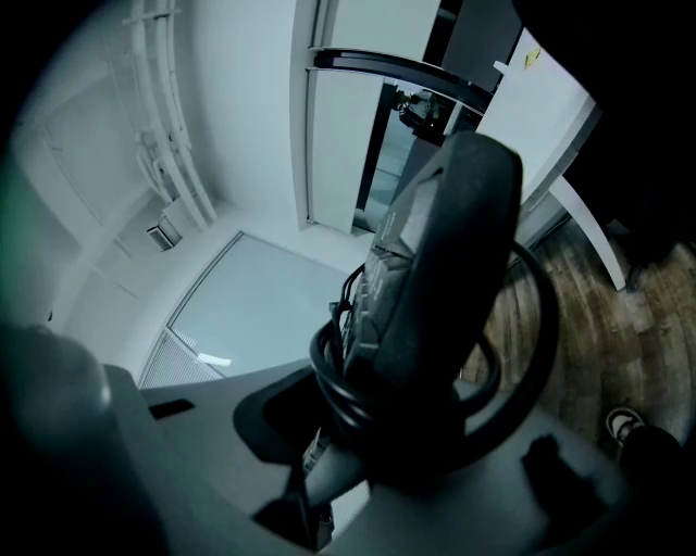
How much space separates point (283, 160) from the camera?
1006mm

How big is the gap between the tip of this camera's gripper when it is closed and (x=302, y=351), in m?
1.140

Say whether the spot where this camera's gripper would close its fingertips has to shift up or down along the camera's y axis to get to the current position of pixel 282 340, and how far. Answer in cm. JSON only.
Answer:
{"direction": "down", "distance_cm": 40.9}

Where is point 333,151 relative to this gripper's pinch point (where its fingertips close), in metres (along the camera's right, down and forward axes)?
(-0.119, -0.939, 0.880)

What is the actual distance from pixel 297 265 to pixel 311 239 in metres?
0.308

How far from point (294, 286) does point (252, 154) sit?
116.4 cm

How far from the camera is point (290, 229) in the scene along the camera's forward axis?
158.0 cm

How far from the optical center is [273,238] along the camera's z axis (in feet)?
4.915

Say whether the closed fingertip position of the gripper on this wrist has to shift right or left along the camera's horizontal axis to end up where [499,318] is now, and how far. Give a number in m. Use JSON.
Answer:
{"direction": "right", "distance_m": 1.045}

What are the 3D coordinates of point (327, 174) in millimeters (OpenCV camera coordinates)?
(-181, -801, 1148)

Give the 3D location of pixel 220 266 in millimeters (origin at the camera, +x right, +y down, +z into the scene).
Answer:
(-1222, -97, 1292)

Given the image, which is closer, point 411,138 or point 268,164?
point 268,164

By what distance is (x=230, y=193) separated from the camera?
1527mm

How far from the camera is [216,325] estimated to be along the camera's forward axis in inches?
41.34

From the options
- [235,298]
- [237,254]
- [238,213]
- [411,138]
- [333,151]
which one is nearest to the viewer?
[333,151]

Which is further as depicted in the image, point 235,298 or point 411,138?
point 411,138

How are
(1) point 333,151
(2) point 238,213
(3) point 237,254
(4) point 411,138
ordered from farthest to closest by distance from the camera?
(4) point 411,138
(2) point 238,213
(3) point 237,254
(1) point 333,151

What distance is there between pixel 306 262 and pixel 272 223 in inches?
24.79

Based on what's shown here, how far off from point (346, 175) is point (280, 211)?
0.762m

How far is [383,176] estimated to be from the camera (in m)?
2.565

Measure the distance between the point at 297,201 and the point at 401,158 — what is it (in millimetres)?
3383

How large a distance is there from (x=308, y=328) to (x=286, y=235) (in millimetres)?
940

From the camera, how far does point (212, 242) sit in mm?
1370

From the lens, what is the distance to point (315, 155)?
105.0 cm

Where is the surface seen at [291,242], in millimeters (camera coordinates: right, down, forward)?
(-567, -330, 1502)

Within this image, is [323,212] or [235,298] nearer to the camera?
[235,298]

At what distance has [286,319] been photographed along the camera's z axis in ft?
3.854
